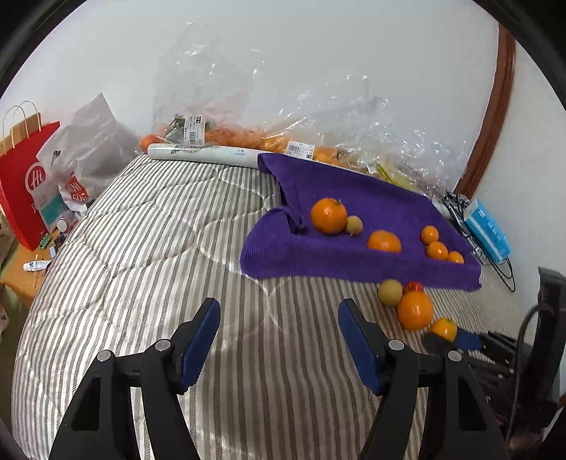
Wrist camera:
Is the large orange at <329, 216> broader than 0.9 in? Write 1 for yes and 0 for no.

1

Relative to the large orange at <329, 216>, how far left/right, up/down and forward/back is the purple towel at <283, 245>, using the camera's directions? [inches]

2.0 in to the left, 1.3 in down, 2.0 in back

